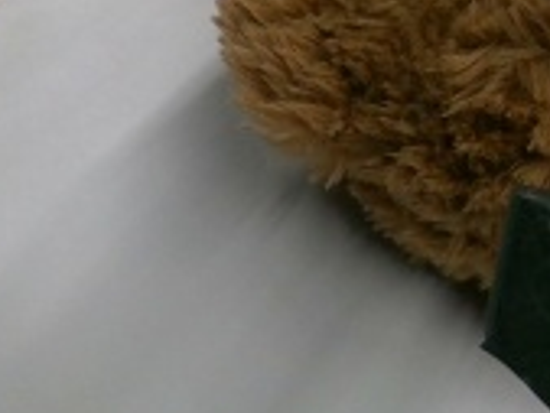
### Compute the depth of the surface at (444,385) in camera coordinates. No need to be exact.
22 cm.

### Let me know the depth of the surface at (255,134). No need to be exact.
25 cm.

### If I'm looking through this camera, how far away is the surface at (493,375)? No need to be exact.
22 cm.

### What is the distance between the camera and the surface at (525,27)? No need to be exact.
15 cm.

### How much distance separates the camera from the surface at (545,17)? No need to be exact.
15 cm.

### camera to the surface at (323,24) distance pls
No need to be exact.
17 cm.

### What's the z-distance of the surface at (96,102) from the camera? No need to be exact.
25 cm.

